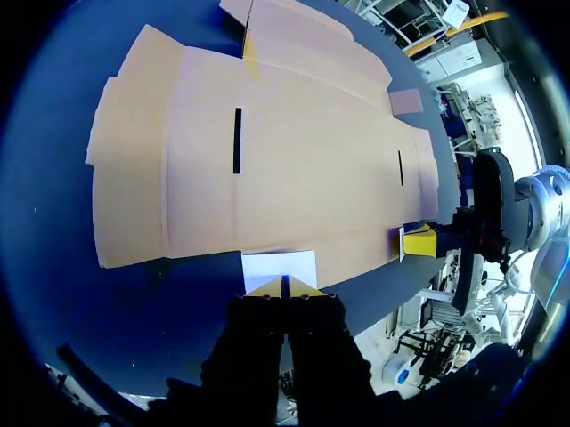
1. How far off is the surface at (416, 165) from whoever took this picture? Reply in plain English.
The depth of the surface at (416, 165) is 22.5cm.
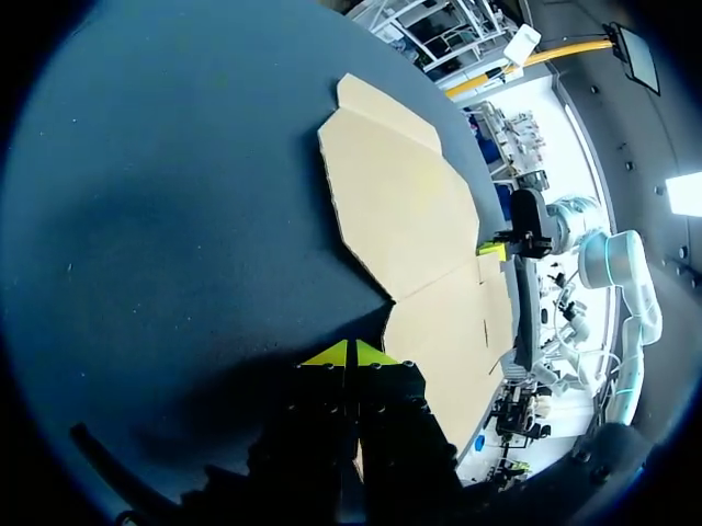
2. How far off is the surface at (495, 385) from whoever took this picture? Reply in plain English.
The depth of the surface at (495, 385) is 28.0cm.
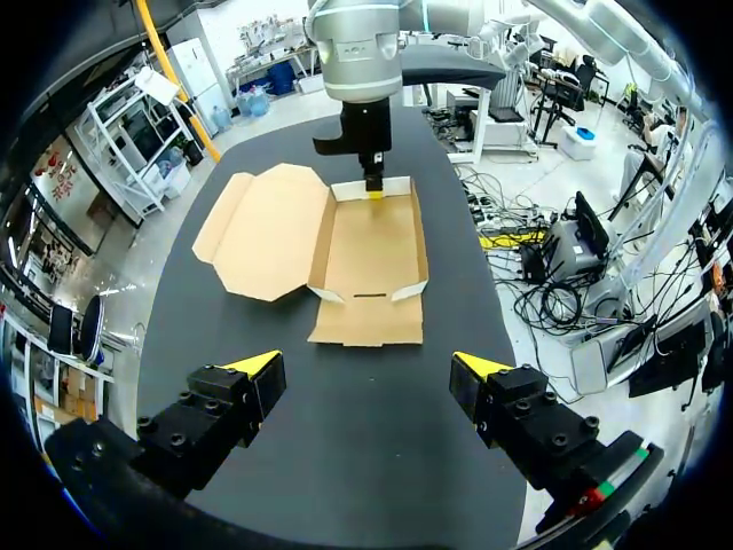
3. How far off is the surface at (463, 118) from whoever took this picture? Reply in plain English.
The depth of the surface at (463, 118) is 161.4cm.
